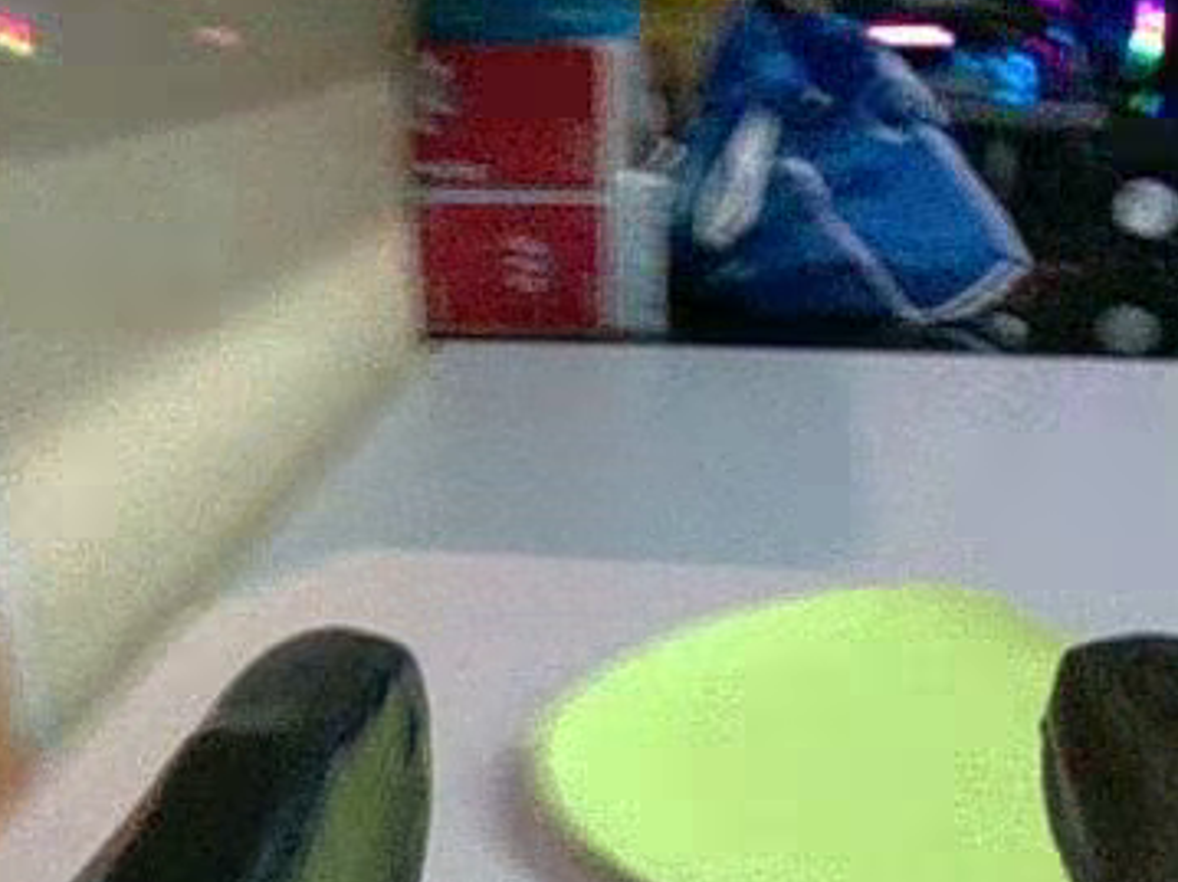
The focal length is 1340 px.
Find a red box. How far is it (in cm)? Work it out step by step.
Location: (513, 263)
Opposite edges: (424, 265), (605, 265)
Size in pixels = 605 − 424 = 181 px
Actual size ≈ 13.7 cm
Depth = focal length × actual size ÷ size in pixels = 1340 × 13.7 ÷ 181 = 101.4 cm
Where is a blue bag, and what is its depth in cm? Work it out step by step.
Location: (831, 198)
Opposite edges: (683, 160), (972, 172)
Size in pixels = √((972 − 683)² + (172 − 160)²) = 289 px
Actual size ≈ 22.7 cm
Depth = focal length × actual size ÷ size in pixels = 1340 × 22.7 ÷ 289 = 105.3 cm
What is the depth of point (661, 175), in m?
1.015
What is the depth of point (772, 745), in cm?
45.7
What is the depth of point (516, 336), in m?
1.024
